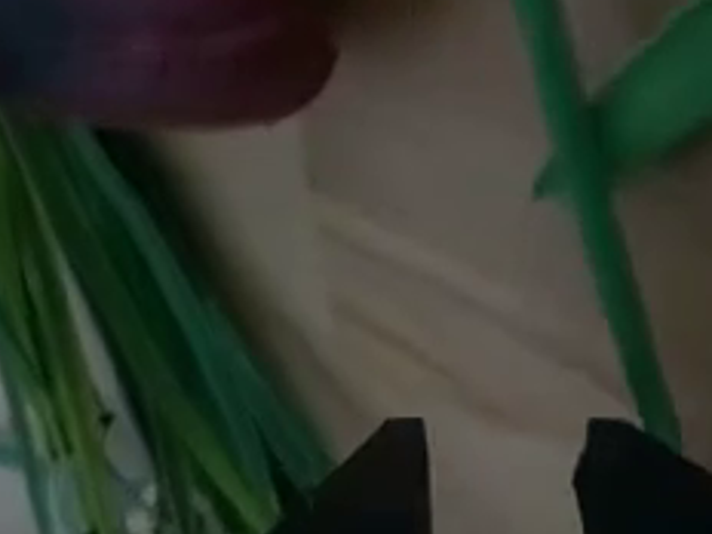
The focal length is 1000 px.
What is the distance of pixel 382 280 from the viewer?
5.35 inches

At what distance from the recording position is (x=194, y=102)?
10.1 cm

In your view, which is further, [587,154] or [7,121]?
[7,121]

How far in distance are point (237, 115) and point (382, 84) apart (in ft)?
0.075

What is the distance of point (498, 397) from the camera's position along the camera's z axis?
0.135 meters

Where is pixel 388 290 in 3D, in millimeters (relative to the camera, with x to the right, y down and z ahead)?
(5, 3, 136)

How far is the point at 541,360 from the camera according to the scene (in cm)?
12.7

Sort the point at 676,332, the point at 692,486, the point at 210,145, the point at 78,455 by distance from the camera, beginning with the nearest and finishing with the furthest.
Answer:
the point at 692,486 → the point at 676,332 → the point at 210,145 → the point at 78,455

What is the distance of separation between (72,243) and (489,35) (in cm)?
7.5

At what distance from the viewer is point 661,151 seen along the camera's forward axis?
10.1cm

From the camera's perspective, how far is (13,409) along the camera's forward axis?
16.8 centimetres

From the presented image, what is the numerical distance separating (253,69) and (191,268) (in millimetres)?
55

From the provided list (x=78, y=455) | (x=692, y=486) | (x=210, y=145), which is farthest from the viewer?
(x=78, y=455)

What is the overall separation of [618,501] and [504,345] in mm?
43

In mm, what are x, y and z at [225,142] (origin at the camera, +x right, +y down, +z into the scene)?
(-18, -17, 139)

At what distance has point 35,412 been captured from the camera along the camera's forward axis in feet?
0.543

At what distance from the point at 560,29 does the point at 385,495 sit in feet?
0.159

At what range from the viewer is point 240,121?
0.105 metres

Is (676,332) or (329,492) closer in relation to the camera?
(329,492)

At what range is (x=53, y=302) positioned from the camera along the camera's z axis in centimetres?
15.9

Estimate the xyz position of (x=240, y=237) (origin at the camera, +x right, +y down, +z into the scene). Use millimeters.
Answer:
(-17, -4, 147)

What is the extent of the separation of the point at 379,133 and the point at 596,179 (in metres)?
0.031

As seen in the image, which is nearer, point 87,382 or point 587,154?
point 587,154
